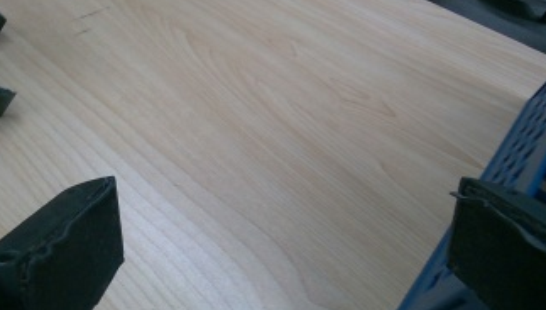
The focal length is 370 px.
the depth at point <504, 224>?
=> Around 7.4 centimeters.
Find out if point <87, 138> is farther than 50 centimeters from the camera
=> Nope.
Determine whether point <186, 5> is positioned farther from the camera than point <141, 122>.
=> Yep.
